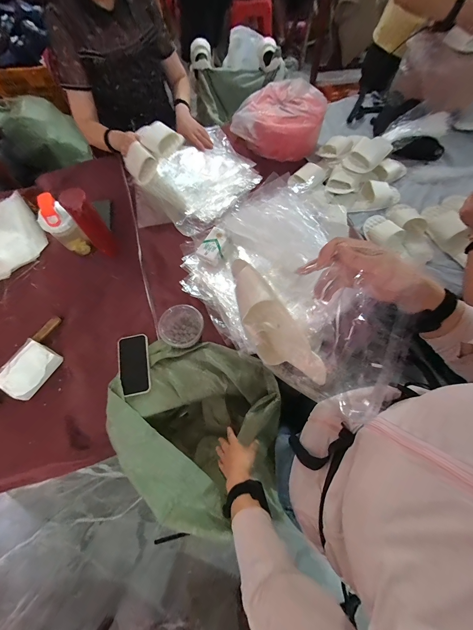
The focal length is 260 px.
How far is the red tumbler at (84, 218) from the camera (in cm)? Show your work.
Opposite edges: (65, 190), (117, 255)
Actual size across the view ~ 23.4 cm
Size in pixels = sqrt((117 - 65)**2 + (255 - 190)**2) = 83 px
Depth = focal length * actual size / size in pixels = 260 * 23.4 / 83 = 73.3 cm
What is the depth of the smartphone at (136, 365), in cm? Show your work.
Opposite edges: (132, 335), (136, 395)
Actual size across the view ~ 16.5 cm
Size in pixels = sqrt((136 - 132)**2 + (395 - 335)**2) = 60 px
Depth = focal length * actual size / size in pixels = 260 * 16.5 / 60 = 71.5 cm
